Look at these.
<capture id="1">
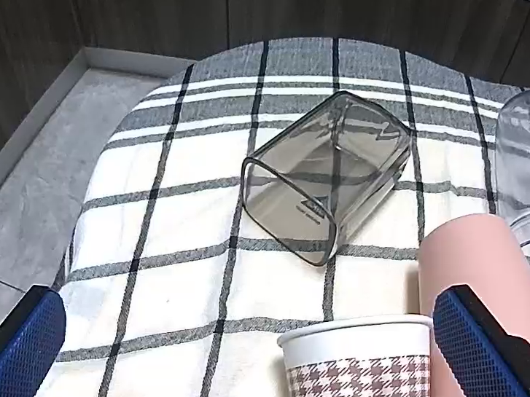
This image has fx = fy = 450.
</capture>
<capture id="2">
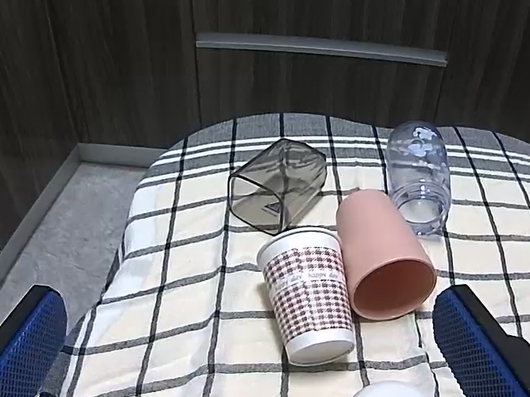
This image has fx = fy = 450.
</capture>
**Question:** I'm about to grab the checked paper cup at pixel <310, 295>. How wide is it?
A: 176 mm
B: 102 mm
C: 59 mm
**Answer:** C

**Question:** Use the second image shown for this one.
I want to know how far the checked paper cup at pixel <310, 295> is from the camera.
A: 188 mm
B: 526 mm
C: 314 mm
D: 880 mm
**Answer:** C

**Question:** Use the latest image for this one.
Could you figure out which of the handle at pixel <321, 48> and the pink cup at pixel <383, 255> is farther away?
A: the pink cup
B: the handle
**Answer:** B

